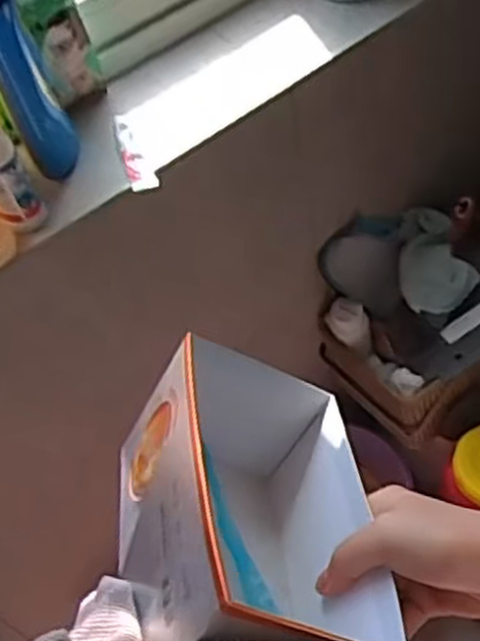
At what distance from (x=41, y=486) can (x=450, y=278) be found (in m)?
0.605

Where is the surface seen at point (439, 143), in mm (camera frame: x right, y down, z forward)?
(267, -229, 1076)

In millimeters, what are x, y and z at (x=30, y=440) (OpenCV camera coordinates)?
(-261, 157, 1027)

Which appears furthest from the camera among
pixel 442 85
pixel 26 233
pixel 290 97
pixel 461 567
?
pixel 442 85

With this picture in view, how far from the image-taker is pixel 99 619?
323 mm

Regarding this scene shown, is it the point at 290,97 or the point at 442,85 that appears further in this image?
the point at 442,85

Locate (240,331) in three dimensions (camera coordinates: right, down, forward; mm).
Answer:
(3, 20, 1097)

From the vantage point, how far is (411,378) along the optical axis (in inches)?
40.07

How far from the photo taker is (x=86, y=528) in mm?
1083

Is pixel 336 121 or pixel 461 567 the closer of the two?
pixel 461 567

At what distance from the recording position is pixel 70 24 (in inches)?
32.82

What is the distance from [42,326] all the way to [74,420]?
0.451 feet

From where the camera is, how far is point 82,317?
3.260 feet

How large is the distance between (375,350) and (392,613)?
806mm

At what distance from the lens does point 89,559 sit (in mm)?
1091

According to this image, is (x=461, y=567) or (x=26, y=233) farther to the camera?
(x=26, y=233)

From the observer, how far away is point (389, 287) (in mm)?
1111

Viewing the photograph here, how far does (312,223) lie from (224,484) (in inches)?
24.06

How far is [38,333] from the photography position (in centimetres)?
98.4

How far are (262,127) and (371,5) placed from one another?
183 millimetres

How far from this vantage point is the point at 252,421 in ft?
1.497

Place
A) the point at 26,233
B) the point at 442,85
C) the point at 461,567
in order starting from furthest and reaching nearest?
the point at 442,85 > the point at 26,233 > the point at 461,567

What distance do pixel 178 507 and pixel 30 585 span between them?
2.619 feet
